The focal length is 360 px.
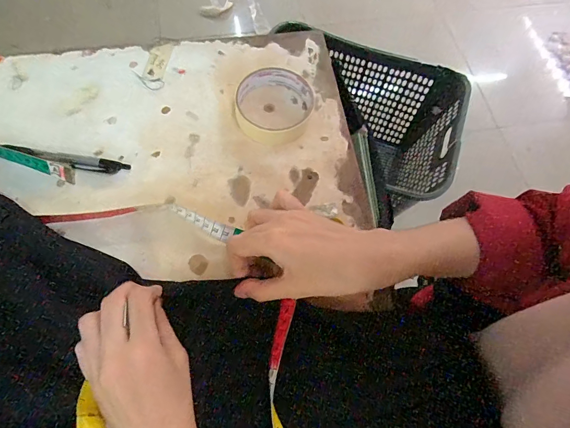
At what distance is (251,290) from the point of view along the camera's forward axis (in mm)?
295

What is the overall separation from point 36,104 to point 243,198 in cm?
24.7

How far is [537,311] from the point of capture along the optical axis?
0.27 meters

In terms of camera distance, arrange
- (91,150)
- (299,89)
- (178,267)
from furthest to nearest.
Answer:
(299,89), (91,150), (178,267)

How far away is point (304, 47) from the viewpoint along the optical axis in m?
0.43

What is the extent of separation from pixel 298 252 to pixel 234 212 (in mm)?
104

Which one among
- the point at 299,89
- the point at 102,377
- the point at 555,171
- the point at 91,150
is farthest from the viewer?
the point at 555,171

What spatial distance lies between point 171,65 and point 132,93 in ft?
0.19

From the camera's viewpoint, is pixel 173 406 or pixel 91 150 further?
pixel 91 150

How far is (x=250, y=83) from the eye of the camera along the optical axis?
15.20 inches

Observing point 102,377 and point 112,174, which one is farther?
point 112,174

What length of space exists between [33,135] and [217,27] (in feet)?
4.16

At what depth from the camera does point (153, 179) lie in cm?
34.9

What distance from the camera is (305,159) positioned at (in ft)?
1.22

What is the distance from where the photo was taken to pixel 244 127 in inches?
14.78

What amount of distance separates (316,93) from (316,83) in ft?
0.05

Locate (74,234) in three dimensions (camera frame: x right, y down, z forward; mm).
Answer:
(-193, 18, 319)

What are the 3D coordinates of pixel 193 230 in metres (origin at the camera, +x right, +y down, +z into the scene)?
(-0.086, 0.015, 0.332)

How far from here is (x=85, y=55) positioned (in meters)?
0.40

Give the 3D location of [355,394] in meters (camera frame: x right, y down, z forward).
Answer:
(0.065, 0.166, 0.334)

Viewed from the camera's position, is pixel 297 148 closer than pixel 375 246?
No

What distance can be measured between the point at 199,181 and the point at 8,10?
2.12 meters

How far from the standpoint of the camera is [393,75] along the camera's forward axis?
104.0 centimetres
